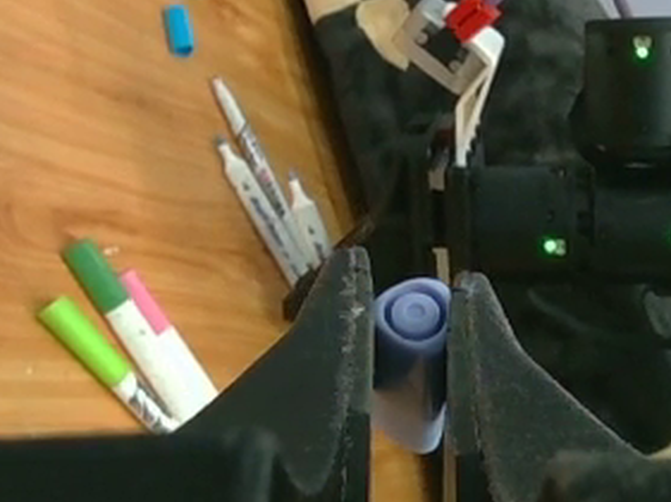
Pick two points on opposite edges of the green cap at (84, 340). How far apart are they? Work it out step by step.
True size ≈ 4.2 cm
Edges: (47, 303), (123, 379)
Size in the image = √((123 − 47)² + (379 − 303)²) = 107 px
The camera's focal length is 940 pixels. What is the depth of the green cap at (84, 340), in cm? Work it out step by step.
Distance from the camera = focal length × true size ÷ size in the image = 940 × 4.2 ÷ 107 = 36.9 cm
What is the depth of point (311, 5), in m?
0.69
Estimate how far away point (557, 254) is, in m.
0.44
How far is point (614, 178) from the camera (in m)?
0.44
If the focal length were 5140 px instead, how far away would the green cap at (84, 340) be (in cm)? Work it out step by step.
Distance from the camera = focal length × true size ÷ size in the image = 5140 × 4.2 ÷ 107 = 201.8 cm
